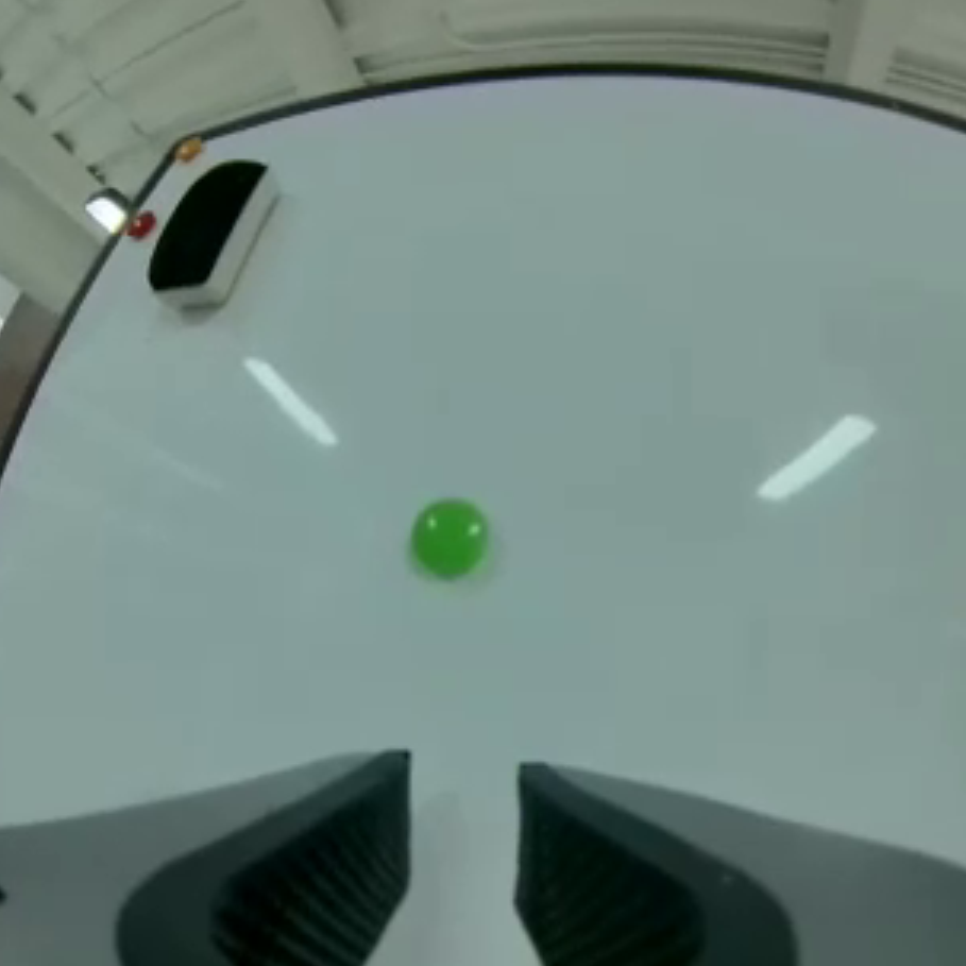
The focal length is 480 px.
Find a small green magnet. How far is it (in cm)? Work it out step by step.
Location: (451, 540)
Edges: (451, 498), (451, 578)
Size in pixels = 578 − 498 = 80 px
Actual size ≈ 3.3 cm
Distance from the camera = focal length × actual size ÷ size in pixels = 480 × 3.3 ÷ 80 = 19.8 cm
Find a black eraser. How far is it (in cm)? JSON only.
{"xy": [212, 227], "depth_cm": 26.7}
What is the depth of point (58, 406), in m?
0.301
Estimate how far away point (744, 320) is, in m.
0.198
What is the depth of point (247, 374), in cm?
25.5
